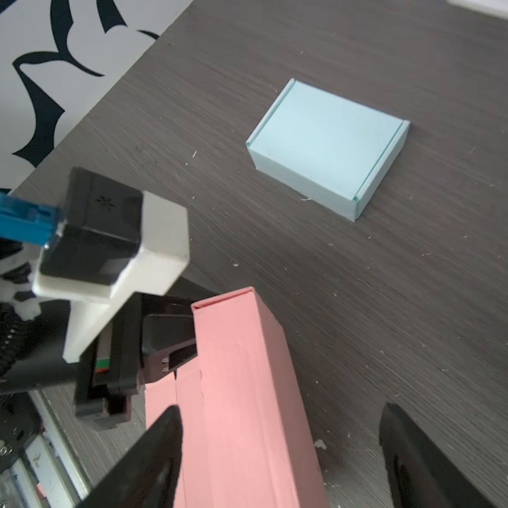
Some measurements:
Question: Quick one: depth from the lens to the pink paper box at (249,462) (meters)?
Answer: 0.142 m.

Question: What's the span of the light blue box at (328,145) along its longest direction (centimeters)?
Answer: 15.9 cm.

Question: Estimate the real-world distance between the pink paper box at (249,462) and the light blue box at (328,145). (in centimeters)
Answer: 27.9 cm.

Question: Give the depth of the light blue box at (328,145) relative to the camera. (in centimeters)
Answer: 31.3 cm.

